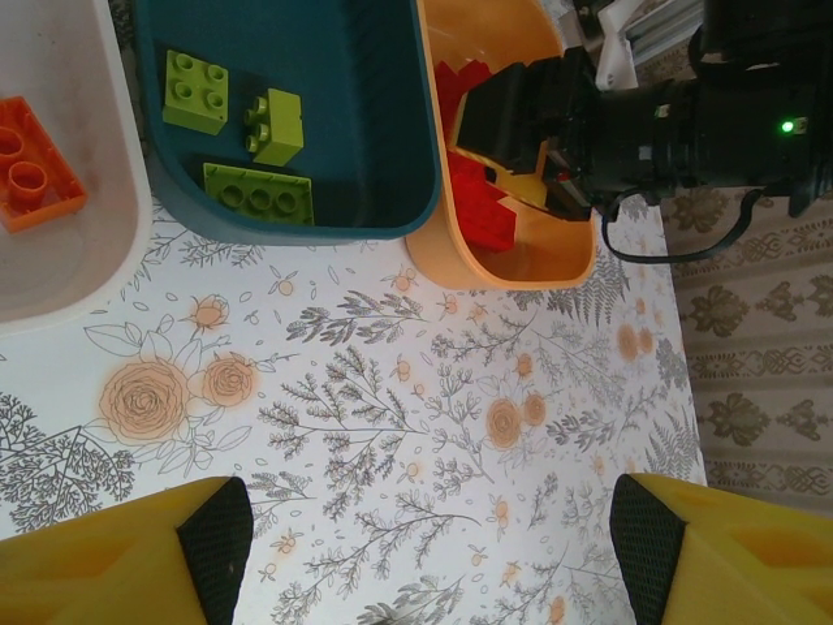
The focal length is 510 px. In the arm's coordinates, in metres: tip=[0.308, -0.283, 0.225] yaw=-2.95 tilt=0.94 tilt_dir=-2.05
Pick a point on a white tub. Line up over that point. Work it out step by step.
White tub: at (78, 249)
Going straight down, the gripper lands at: (157, 461)
Gap right in the image ≈ -0.046 m
Gap up in the image ≈ 0.099 m
Image right, in the arm's axes = (cos(yaw), sin(yaw)) = (cos(-2.95), sin(-2.95)) = (-0.982, -0.190)
Image up, in the arm's axes = (-sin(yaw), cos(yaw)) = (0.190, -0.982)
Move = gap right × image right + gap up × image up = -0.046 × (-0.982, -0.190) + 0.099 × (0.190, -0.982) = (0.064, -0.088) m
New position = tip + move = (0.308, -0.283) + (0.064, -0.088) = (0.372, -0.371) m
Length of the move = √(0.064² + (-0.088)²) = 0.109 m
Already lined up (within 0.02 m)? 0.109 ≥ 0.02, so no
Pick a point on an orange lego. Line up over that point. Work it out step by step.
Orange lego: at (33, 162)
Going straight down, the gripper lands at: (157, 461)
Gap right in the image ≈ -0.068 m
Gap up in the image ≈ 0.129 m
Image right, in the arm's axes = (cos(yaw), sin(yaw)) = (cos(-2.95), sin(-2.95)) = (-0.982, -0.190)
Image up, in the arm's axes = (-sin(yaw), cos(yaw)) = (0.190, -0.982)
Move = gap right × image right + gap up × image up = -0.068 × (-0.982, -0.190) + 0.129 × (0.190, -0.982) = (0.091, -0.114) m
New position = tip + move = (0.308, -0.283) + (0.091, -0.114) = (0.399, -0.397) m
Length of the move = √(0.091² + (-0.114)²) = 0.146 m
Already lined up (within 0.02 m)? 0.146 ≥ 0.02, so no
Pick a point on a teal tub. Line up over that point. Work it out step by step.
Teal tub: at (366, 130)
Going straight down, the gripper lands at: (157, 461)
Gap right in the image ≈ 0.109 m
Gap up in the image ≈ 0.218 m
Image right, in the arm's axes = (cos(yaw), sin(yaw)) = (cos(-2.95), sin(-2.95)) = (-0.982, -0.190)
Image up, in the arm's axes = (-sin(yaw), cos(yaw)) = (0.190, -0.982)
Move = gap right × image right + gap up × image up = 0.109 × (-0.982, -0.190) + 0.218 × (0.190, -0.982) = (-0.066, -0.235) m
New position = tip + move = (0.308, -0.283) + (-0.066, -0.235) = (0.242, -0.518) m
Length of the move = √((-0.066)² + (-0.235)²) = 0.244 m
Already lined up (within 0.02 m)? 0.244 ≥ 0.02, so no
